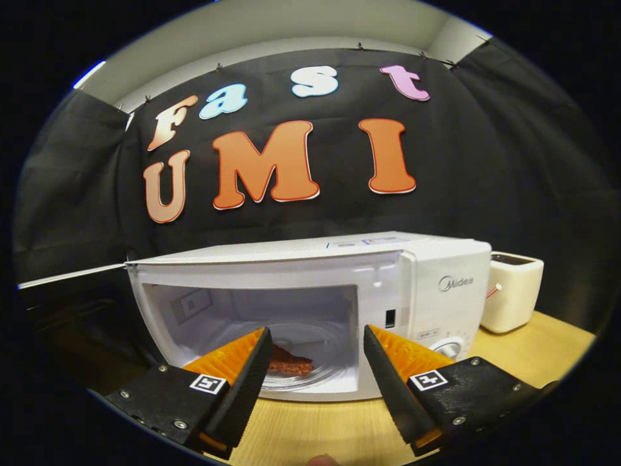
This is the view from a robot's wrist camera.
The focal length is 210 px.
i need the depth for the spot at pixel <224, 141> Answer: 0.607 metres
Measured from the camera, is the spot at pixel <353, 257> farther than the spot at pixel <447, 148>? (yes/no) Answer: No
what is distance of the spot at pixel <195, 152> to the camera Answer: 0.618 metres
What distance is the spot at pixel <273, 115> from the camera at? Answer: 0.596 metres
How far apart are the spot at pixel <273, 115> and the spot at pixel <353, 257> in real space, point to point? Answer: 0.669 metres
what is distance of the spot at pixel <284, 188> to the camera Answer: 0.593 metres
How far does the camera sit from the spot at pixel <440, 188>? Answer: 0.556 metres
